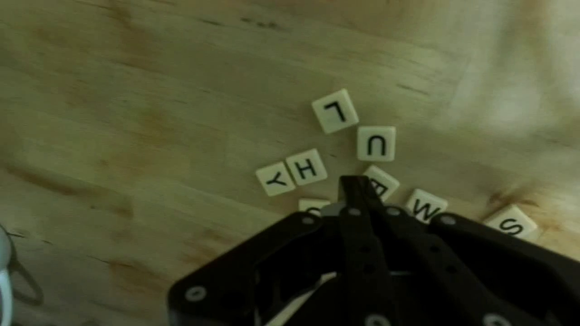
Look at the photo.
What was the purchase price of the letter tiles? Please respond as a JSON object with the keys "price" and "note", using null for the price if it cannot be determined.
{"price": null, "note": "The price of the letter tiles cannot be determined from the photo."}
Distance of the spot at pixel (292, 239) from the lens?
11 cm
Which has the larger depth value, the spot at pixel (180, 221) or the spot at pixel (460, 98)?
the spot at pixel (180, 221)
Find the distance between the partly covered tile located at (382, 181) and the camera.
18 cm
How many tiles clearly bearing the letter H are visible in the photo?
One tile.
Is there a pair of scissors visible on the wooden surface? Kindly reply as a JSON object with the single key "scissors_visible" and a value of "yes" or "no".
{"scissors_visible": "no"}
